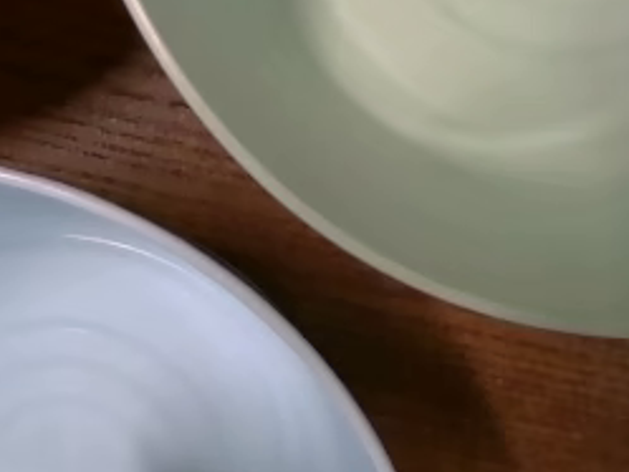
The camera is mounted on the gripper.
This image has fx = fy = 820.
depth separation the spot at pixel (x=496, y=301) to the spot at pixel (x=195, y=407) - 5.5 cm.
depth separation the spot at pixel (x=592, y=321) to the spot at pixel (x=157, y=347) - 5.4 cm.
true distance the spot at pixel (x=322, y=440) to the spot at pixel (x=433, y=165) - 5.0 cm.
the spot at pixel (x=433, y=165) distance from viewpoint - 12.7 cm.
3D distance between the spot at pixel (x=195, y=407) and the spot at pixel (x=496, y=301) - 7.2 cm.
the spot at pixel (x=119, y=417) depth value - 14.3 cm.
